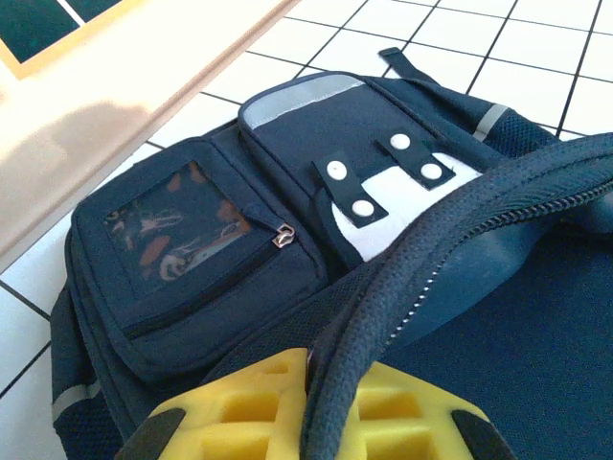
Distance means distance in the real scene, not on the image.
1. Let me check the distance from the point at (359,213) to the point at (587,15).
About 501 mm.
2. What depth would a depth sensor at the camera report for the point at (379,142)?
About 279 mm.
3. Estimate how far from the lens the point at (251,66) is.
About 501 mm.
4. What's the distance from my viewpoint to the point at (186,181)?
About 278 mm.
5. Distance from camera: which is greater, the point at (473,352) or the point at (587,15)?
The point at (587,15).
